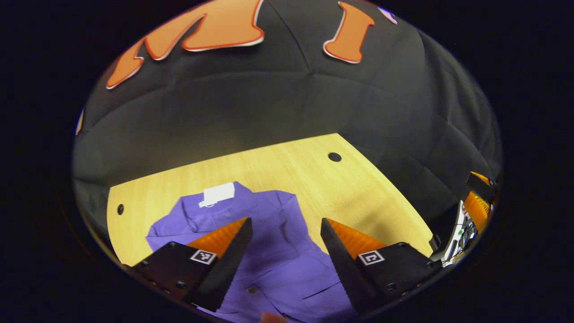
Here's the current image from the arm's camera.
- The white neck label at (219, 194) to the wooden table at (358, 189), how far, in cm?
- 44.6 cm
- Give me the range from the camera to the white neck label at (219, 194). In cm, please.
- 39.6 cm
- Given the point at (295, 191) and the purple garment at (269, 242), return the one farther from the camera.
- the point at (295, 191)
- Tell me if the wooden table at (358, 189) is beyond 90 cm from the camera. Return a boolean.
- false
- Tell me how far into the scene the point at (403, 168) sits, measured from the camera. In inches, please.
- 21.8 in
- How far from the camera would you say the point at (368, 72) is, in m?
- 0.325 m
